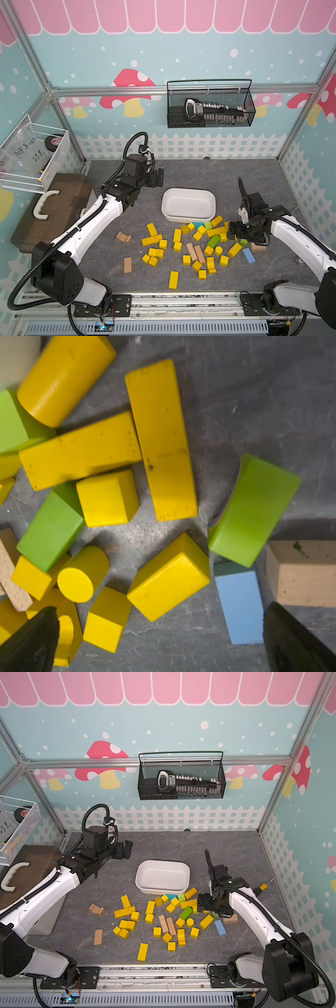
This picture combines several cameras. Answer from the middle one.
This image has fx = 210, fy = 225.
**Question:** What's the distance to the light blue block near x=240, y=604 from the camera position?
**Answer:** 15.9 centimeters

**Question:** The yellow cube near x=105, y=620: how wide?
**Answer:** 3.1 centimeters

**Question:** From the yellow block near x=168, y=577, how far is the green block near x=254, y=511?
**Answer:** 7.0 centimeters

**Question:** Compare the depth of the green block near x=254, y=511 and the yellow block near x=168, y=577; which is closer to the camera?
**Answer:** the green block

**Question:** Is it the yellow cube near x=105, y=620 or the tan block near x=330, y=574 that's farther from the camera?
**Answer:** the yellow cube

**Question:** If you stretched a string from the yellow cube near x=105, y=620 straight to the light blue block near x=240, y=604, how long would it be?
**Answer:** 10.5 centimeters

